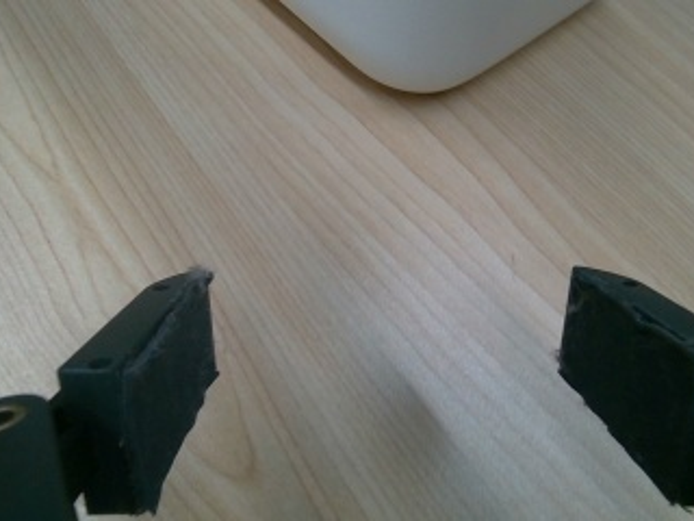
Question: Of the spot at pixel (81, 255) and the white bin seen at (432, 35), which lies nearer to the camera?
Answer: The spot at pixel (81, 255) sits closer.

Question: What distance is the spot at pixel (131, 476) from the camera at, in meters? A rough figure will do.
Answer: Somewhere near 0.06 m.

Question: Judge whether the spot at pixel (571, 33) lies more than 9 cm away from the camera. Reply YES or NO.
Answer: YES

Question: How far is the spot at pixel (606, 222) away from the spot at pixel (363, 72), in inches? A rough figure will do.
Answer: About 4 in, straight-line.

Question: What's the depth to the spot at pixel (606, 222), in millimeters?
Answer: 169 mm, roughly.

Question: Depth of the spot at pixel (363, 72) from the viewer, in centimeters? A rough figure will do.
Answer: The depth is 18 cm.

